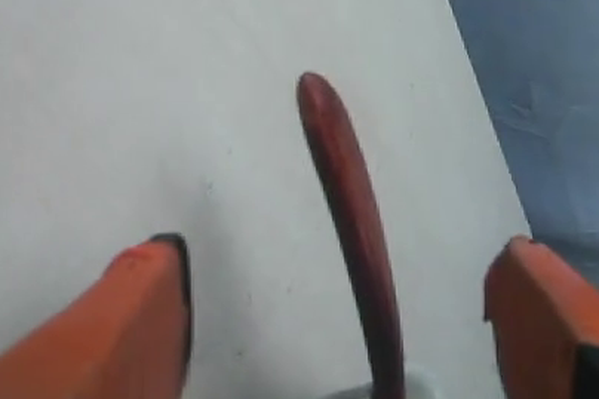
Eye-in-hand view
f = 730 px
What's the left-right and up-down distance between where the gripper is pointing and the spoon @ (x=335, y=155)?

Left: 0.1 inches, up: 0.5 inches

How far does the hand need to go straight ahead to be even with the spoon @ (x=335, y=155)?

0.9 inches

